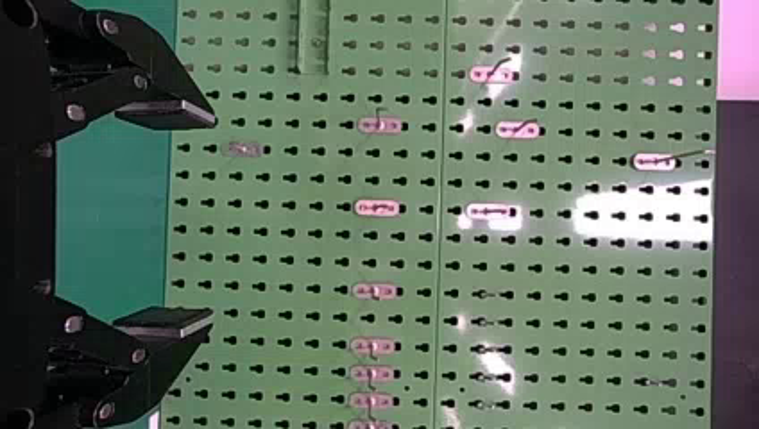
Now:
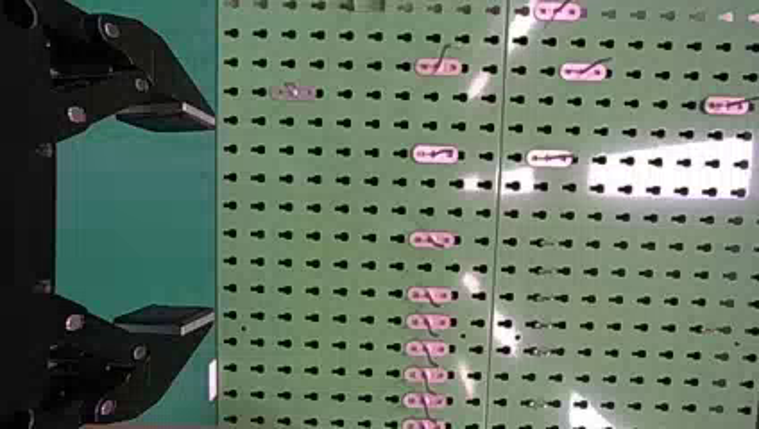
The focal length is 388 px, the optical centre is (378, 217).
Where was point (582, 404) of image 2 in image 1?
out of view
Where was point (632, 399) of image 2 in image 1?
out of view
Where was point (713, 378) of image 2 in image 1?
out of view
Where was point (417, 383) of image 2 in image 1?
out of view
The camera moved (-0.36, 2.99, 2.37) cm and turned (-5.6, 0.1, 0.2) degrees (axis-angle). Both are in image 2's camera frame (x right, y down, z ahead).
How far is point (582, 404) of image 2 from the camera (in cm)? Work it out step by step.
Match in image 1: out of view, so can't triangulate
Depth: about 83.1 cm
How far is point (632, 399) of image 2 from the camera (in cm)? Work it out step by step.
Match in image 1: out of view, so can't triangulate
Depth: about 80.8 cm
